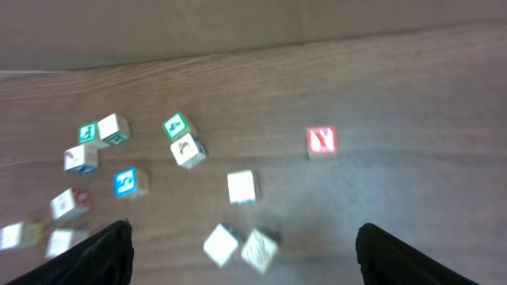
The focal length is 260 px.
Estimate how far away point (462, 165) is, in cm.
26.7
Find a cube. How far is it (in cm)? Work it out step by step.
Pixel: (113, 125)
Edges: (107, 116), (120, 143)
Apparent size = sqrt((120 - 107)^2 + (143 - 116)^2) = 30 px
True size: about 4.2 cm
Depth = focal length * true size / apparent size = 260 * 4.2 / 30 = 36.4 cm
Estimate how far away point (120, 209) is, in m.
0.36
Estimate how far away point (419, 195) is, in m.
0.27
